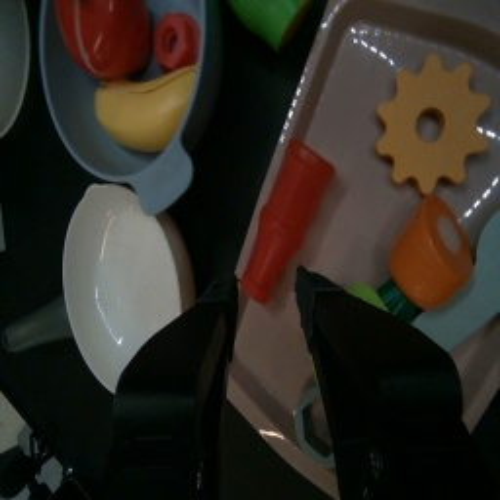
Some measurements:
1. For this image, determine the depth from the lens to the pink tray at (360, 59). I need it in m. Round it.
Approximately 0.20 meters
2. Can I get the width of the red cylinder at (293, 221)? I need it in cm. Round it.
Approximately 3 centimeters
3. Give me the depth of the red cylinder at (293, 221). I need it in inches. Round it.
Approximately 8 inches
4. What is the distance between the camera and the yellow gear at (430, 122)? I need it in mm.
Approximately 185 millimeters
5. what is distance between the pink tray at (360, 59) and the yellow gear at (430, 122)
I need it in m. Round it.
Approximately 0.05 meters
